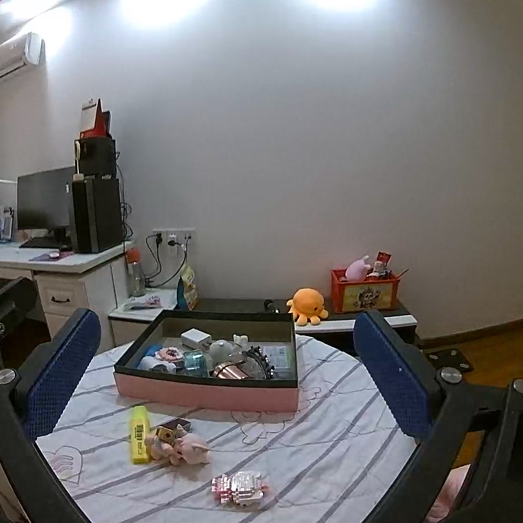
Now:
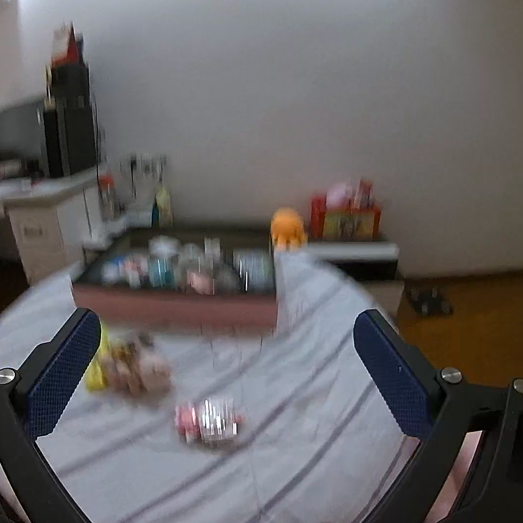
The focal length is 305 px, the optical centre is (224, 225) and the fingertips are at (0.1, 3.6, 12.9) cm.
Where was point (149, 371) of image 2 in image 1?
[188, 447]
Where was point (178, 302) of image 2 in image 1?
[210, 388]
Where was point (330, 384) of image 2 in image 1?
[342, 456]
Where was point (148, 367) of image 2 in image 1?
[187, 443]
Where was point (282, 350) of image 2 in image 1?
[302, 430]
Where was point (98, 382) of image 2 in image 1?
[142, 457]
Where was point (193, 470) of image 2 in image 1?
out of view
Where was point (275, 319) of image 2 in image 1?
[296, 404]
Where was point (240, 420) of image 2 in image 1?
[265, 487]
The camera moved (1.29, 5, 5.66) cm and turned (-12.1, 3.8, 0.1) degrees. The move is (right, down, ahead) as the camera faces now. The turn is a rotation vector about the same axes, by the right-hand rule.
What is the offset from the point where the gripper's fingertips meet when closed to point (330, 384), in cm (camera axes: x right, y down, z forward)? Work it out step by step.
In image 1: (342, 456)
Lens distortion: too large to triangulate
Depth by eye ~ 26.4 cm
Right of the camera ~ 10.7 cm
Down from the camera ~ 16.0 cm
Offset = (right, down, depth) - fingertips = (10.7, 16.0, 26.4) - (0.1, 3.6, 12.9) = (10.6, 12.4, 13.5) cm
Between the fingers? no
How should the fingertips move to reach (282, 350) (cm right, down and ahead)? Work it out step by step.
In image 1: (302, 430)
Lens distortion: too large to triangulate
Depth by eye ~ 32.1 cm
Right of the camera ~ 6.6 cm
Down from the camera ~ 14.2 cm
Offset = (right, down, depth) - fingertips = (6.6, 14.2, 32.1) - (0.1, 3.6, 12.9) = (6.5, 10.6, 19.2) cm
Between the fingers? no
